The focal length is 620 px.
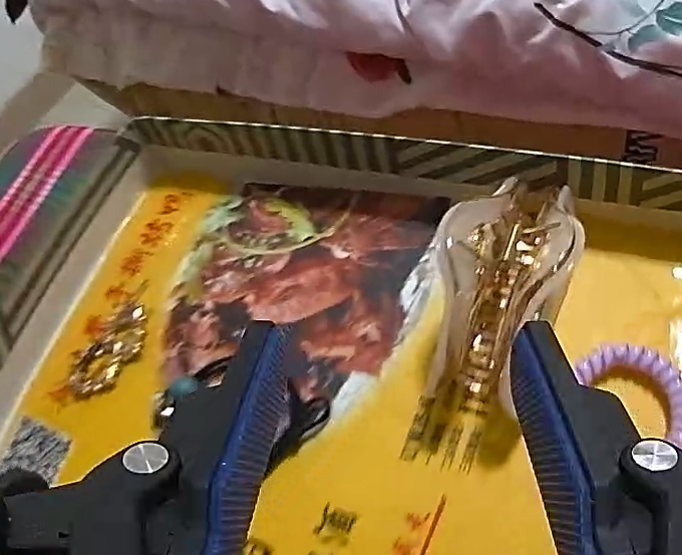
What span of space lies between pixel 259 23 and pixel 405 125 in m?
0.174

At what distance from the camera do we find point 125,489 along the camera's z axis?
79 millimetres

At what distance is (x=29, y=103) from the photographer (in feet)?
4.385

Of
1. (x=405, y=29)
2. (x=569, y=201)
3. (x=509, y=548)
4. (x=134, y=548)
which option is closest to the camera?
(x=134, y=548)

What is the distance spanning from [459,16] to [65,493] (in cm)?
46.2

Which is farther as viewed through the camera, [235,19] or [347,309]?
[235,19]

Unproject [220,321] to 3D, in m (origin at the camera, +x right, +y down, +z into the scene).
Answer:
(-0.051, 0.019, 0.258)

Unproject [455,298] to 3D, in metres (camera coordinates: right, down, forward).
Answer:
(0.035, 0.007, 0.190)

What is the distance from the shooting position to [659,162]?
456 mm

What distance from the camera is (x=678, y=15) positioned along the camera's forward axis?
37.4 cm

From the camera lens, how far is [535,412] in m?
0.102

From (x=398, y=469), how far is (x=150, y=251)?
16.3cm

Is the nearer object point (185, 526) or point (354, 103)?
point (185, 526)

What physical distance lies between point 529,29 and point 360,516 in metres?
0.380

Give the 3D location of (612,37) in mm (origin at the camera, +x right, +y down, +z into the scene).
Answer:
(200, -173, 400)

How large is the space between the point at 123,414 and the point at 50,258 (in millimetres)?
88

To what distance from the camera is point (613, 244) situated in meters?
0.226

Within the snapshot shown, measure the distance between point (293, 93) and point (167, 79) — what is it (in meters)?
0.167

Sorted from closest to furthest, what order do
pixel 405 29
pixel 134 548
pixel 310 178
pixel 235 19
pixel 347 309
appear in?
pixel 134 548
pixel 347 309
pixel 310 178
pixel 405 29
pixel 235 19

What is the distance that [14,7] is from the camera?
0.773 m

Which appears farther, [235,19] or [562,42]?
[235,19]

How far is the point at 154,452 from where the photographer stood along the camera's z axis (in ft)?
0.280

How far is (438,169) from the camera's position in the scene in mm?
249
